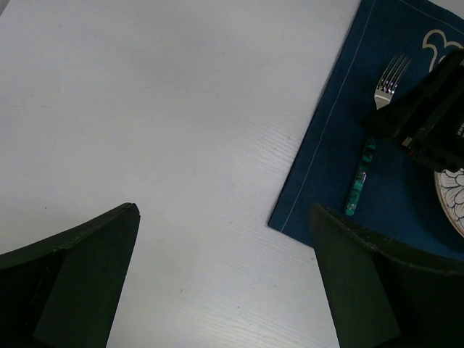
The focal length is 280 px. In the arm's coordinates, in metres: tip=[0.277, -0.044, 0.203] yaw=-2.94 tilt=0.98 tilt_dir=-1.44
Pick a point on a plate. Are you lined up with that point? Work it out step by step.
Plate: pixel (448, 183)
Going straight down, the gripper lands at: (211, 206)
Error right in the picture ≈ 0.306 m
Error up in the picture ≈ 0.028 m
Picture right, in the arm's axes = (cos(yaw), sin(yaw)) = (cos(-2.94), sin(-2.94)) = (-0.980, -0.200)
Picture up, in the arm's axes = (-sin(yaw), cos(yaw)) = (0.200, -0.980)
Move = error right · picture right + error up · picture up = 0.306 · (-0.980, -0.200) + 0.028 · (0.200, -0.980) = (-0.294, -0.089) m
Target = tip + move = (0.277, -0.044) + (-0.294, -0.089) = (-0.017, -0.133) m
Length of the move = √((-0.294)² + (-0.089)²) = 0.307 m
Lined up (within 0.02 m)? 0.307 ≥ 0.02, so no
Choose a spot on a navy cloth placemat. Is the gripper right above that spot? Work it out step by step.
Navy cloth placemat: pixel (399, 206)
Going straight down, the gripper lands at: (211, 206)
Error right in the picture ≈ 0.242 m
Error up in the picture ≈ -0.001 m
Picture right, in the arm's axes = (cos(yaw), sin(yaw)) = (cos(-2.94), sin(-2.94)) = (-0.980, -0.200)
Picture up, in the arm's axes = (-sin(yaw), cos(yaw)) = (0.200, -0.980)
Move = error right · picture right + error up · picture up = 0.242 · (-0.980, -0.200) + (-0.001) · (0.200, -0.980) = (-0.237, -0.047) m
Target = tip + move = (0.277, -0.044) + (-0.237, -0.047) = (0.040, -0.091) m
Length of the move = √((-0.237)² + (-0.047)²) = 0.242 m
Lined up (within 0.02 m)? 0.242 ≥ 0.02, so no
